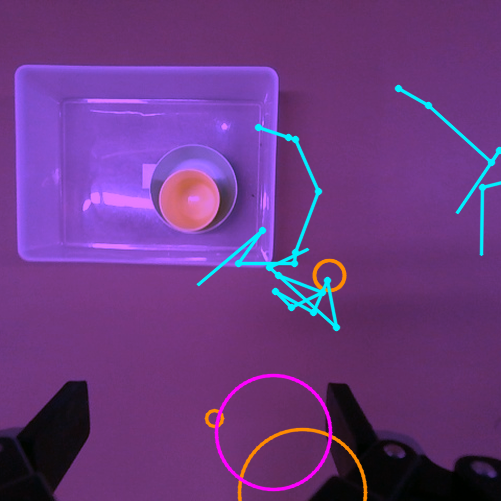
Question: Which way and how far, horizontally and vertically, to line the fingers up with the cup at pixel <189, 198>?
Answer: 4.7 centimetres left; 10.3 centimetres up.

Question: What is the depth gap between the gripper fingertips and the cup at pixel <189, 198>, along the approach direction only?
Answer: 37.2 centimetres.

